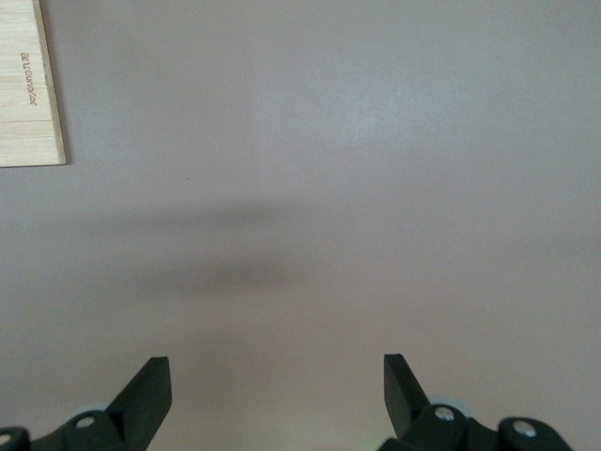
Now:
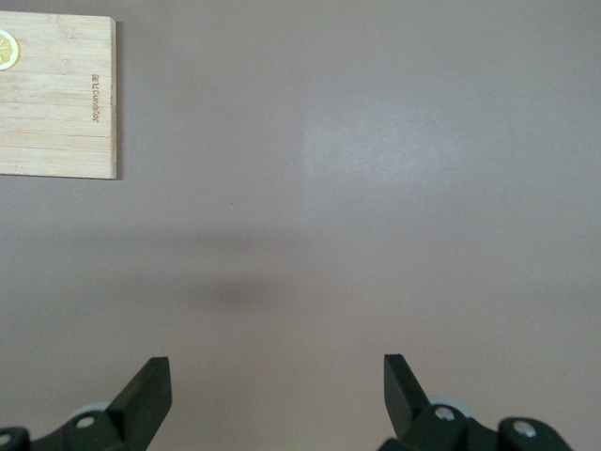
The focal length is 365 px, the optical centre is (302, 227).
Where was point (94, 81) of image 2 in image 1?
[24, 60]
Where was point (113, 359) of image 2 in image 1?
[90, 345]
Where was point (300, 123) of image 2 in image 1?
[250, 87]
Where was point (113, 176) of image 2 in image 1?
[61, 161]
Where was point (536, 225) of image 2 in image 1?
[506, 173]
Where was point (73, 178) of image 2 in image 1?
[22, 166]
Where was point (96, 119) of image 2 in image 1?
[33, 102]
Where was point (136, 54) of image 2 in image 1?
[66, 27]
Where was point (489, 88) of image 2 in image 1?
[448, 29]
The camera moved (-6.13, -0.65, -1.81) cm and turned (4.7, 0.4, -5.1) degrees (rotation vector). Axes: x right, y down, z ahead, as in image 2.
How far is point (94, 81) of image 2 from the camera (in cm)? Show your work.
Same point in image 1: (24, 60)
Lens distortion: small
Corrected for the turn = (24, 60) rotated by (-4.7, -0.4, 5.1) degrees = (44, 71)
Parallax in x = 44 - 94 = -50 px
Pixels from centre = 44 - 302 = -258 px
Depth = (focal length * move right - pixels from centre * move ahead) / parallax = (365 * (-6.13) - (-258) * (-1.81)) / (-50) = (-2237.45 - 466.98) / (-50) = -2704.43 / (-50) = 54.1 cm
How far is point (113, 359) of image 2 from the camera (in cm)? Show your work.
Same point in image 1: (90, 345)
Lens distortion: small
Corrected for the turn = (90, 345) rotated by (-4.7, -0.4, 5.1) degrees = (69, 359)
Parallax in x = 69 - 113 = -44 px
Pixels from centre = 69 - 302 = -233 px
Depth = (focal length * move right - pixels from centre * move ahead) / parallax = (365 * (-6.13) - (-233) * (-1.81)) / (-44) = (-2237.45 - 421.73) / (-44) = -2659.18 / (-44) = 60.4 cm
